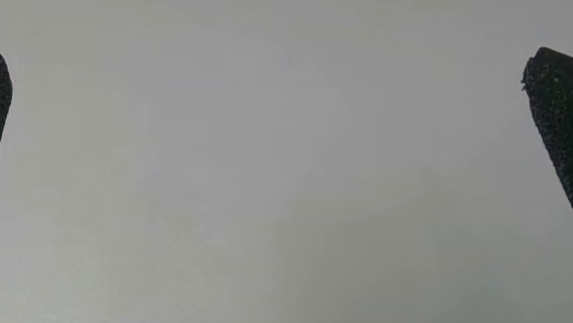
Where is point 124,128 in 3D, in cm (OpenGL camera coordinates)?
(-7.2, 1.5, -28.3)

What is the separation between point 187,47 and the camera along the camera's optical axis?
319 millimetres

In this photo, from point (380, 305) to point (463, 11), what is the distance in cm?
18.0

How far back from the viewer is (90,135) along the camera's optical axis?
0.28 metres

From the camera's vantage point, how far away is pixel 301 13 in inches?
13.42

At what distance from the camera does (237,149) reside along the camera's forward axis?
278 millimetres

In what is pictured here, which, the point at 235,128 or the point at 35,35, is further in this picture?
the point at 35,35

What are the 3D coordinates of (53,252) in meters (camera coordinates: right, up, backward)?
(-0.088, -0.034, -0.242)

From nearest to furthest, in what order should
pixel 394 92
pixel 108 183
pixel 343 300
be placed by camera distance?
pixel 343 300 → pixel 108 183 → pixel 394 92

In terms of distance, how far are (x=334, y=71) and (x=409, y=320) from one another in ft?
0.41

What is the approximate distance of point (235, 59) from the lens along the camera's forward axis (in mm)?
315

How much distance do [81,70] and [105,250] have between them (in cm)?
10.4

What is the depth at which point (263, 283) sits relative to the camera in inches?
9.41

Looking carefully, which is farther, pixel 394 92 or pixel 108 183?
pixel 394 92

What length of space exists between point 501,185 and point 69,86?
0.20 meters

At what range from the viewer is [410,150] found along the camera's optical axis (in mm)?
282

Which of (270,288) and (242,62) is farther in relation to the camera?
(242,62)

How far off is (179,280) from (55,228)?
5.4 cm

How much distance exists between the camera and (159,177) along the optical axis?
0.875 ft

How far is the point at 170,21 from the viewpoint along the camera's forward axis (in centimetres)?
33.2

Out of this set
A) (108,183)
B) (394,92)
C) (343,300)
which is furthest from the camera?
(394,92)

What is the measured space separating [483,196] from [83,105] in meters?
0.18

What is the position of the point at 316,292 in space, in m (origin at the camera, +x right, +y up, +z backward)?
(0.010, -0.046, -0.238)
